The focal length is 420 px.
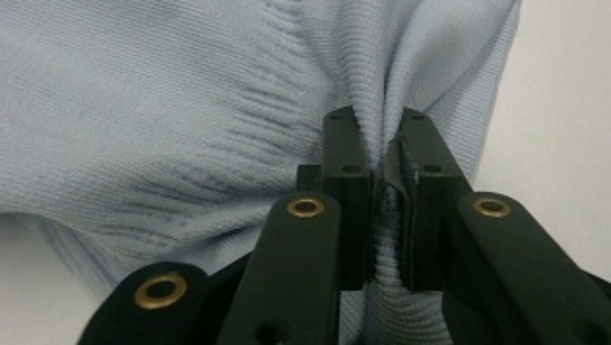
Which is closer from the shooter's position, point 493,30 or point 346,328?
point 346,328

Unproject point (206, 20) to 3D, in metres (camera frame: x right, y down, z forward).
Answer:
(-0.030, -0.046, 0.129)

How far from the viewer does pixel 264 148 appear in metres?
0.11

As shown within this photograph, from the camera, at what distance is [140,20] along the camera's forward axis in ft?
0.42

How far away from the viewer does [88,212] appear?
104mm

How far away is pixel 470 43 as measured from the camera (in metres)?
0.12

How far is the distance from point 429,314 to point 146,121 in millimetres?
85

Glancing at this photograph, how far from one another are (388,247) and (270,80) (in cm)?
5.8

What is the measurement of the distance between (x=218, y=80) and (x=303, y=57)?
0.03m

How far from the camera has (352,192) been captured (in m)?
0.08

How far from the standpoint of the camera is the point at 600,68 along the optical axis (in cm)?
12.0

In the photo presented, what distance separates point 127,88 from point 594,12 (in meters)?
0.15

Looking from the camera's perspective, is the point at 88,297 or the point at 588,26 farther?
the point at 588,26

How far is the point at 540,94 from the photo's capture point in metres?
0.12

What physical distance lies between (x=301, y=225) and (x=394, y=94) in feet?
0.17

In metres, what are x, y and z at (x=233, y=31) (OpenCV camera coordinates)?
(-0.022, -0.043, 0.128)

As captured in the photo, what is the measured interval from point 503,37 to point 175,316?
11.6 centimetres

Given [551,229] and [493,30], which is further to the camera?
[493,30]

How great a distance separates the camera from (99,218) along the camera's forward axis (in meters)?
0.10

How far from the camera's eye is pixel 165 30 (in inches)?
5.06

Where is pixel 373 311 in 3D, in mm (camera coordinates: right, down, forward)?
(15, 30, 92)
